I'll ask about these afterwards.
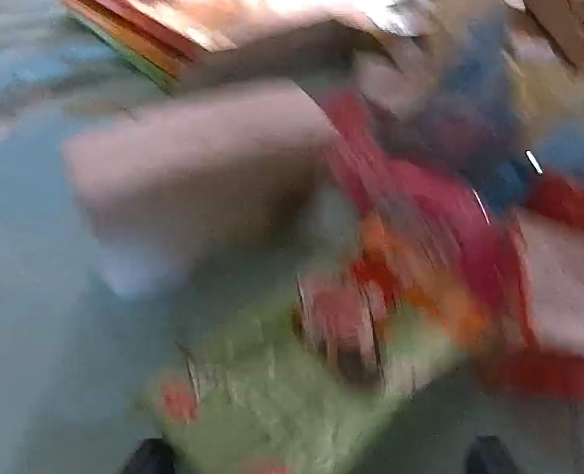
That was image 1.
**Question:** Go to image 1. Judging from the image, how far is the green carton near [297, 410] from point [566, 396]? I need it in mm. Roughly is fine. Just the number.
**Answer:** 93

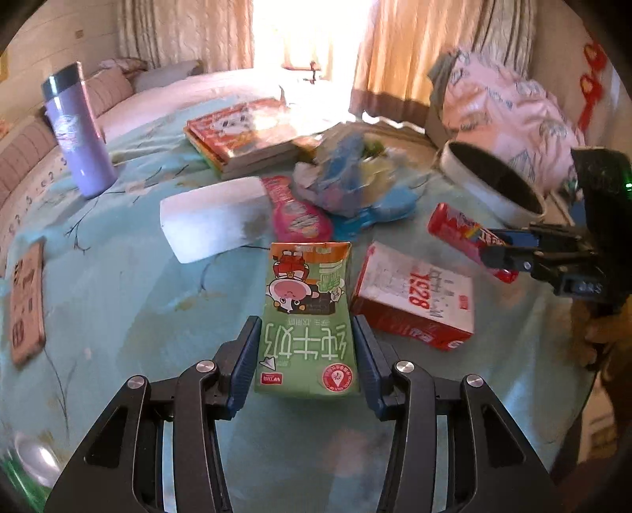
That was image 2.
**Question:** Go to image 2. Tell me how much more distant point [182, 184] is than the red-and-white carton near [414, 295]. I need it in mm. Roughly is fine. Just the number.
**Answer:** 103

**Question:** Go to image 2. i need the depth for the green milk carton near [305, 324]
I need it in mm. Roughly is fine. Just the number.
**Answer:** 111

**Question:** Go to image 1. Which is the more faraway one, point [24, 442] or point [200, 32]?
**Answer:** point [200, 32]

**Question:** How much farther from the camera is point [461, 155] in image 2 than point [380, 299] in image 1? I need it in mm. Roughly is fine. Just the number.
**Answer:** 205

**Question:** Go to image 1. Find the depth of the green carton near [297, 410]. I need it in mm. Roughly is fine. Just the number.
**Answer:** 104

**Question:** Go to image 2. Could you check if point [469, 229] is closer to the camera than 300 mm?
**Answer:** yes

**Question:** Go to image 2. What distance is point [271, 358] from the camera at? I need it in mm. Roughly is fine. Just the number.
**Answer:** 101

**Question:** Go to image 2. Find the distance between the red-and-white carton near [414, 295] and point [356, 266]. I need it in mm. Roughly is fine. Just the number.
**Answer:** 61

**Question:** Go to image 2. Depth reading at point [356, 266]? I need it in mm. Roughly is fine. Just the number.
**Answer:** 185

